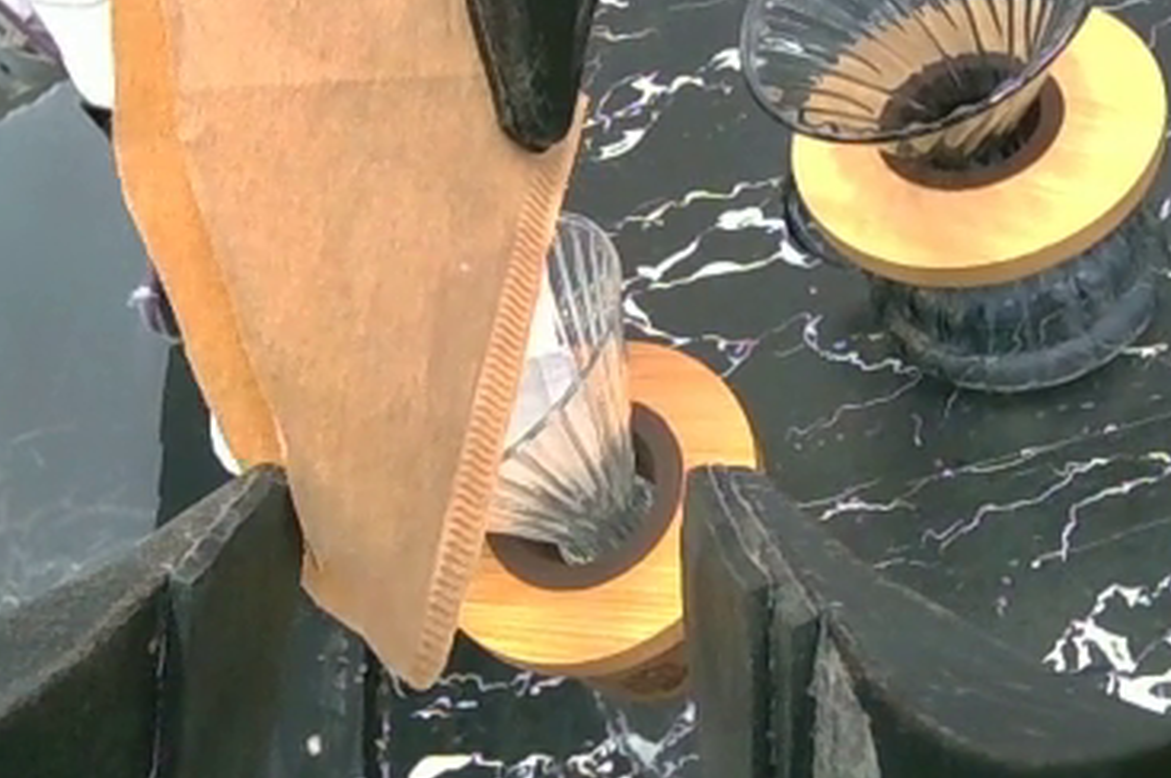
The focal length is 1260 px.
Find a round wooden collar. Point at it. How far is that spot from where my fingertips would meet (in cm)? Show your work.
Where the fingertips would meet: at (489, 485), depth ≈ 14.9 cm
Round wooden collar: at (971, 234), depth ≈ 39.2 cm
Ahead = object depth − fingertip depth = 39.2 − 14.9 = 24.3 cm
Right of the fingertips ≈ 13.7 cm
Down from the fingertips ≈ -5.1 cm
Total distance = √(ahead² + right² + down²) = √(24.3² + 13.7² + (-5.1)²) = 28.4 cm
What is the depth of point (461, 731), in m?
0.49
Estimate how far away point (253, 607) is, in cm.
12.2
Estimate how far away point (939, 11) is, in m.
0.42
